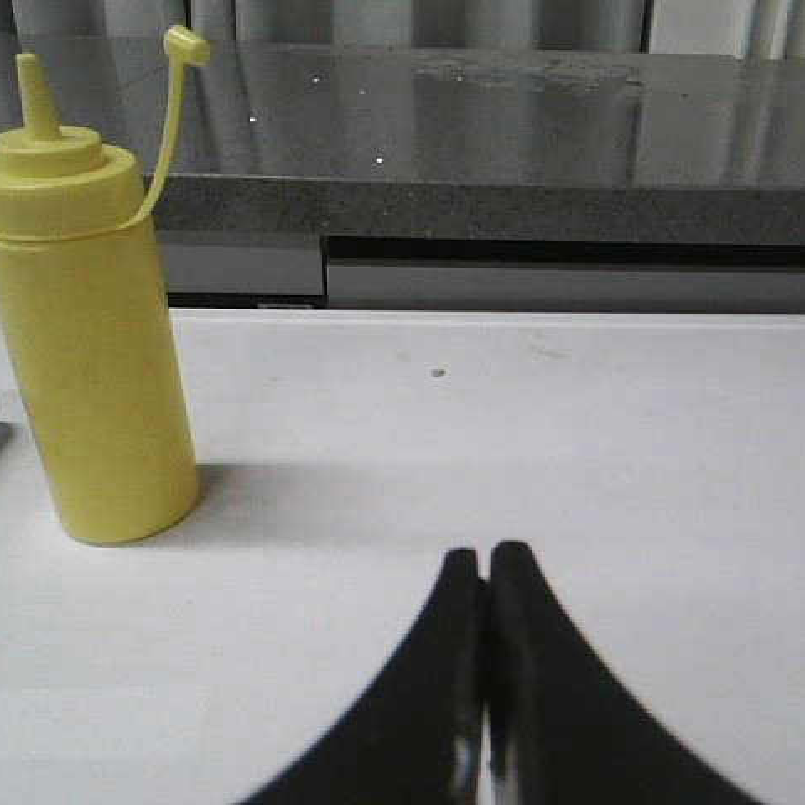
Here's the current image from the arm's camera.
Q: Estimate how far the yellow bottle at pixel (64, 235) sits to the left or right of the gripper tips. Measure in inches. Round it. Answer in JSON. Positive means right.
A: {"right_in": -6}
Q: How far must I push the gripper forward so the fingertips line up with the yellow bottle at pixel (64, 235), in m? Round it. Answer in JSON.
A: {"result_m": 0.20}
